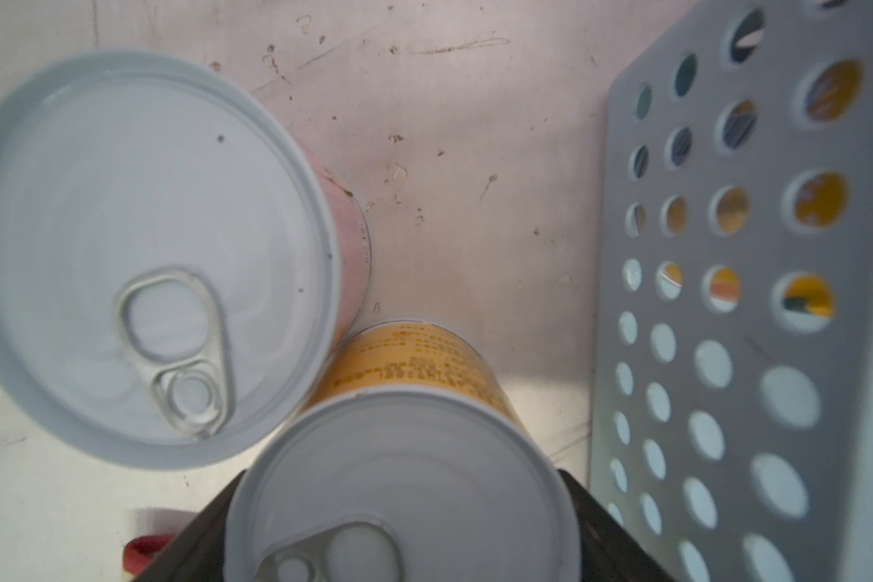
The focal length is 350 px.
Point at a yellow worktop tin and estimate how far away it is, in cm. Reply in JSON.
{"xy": [402, 496], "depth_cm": 7.4}
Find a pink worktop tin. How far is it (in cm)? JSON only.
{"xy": [145, 255], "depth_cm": 6.7}
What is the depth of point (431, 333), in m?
0.116
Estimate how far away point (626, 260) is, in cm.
10.4
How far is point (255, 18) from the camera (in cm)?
11.6
